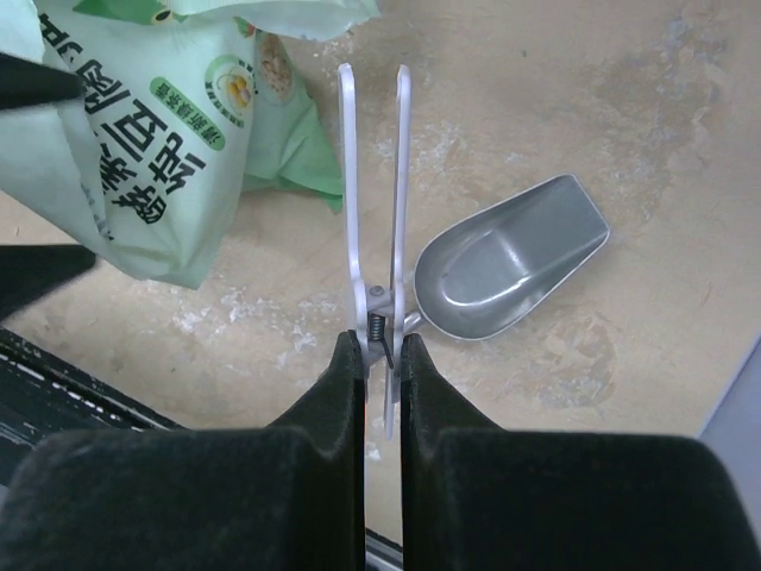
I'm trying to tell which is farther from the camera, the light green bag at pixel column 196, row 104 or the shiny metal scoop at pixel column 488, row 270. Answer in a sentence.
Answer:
From the camera's viewpoint, the farther of the light green bag at pixel column 196, row 104 and the shiny metal scoop at pixel column 488, row 270 is the shiny metal scoop.
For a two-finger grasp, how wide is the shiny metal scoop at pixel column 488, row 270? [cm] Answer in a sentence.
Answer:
Width-wise, the shiny metal scoop at pixel column 488, row 270 comes in at 7.6 cm.
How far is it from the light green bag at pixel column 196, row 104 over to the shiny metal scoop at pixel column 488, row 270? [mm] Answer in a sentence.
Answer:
A string stretched from the light green bag at pixel column 196, row 104 to the shiny metal scoop at pixel column 488, row 270 would measure 226 mm.
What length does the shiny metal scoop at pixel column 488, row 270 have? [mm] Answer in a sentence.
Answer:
Measured along its longest side, the shiny metal scoop at pixel column 488, row 270 is about 139 mm.
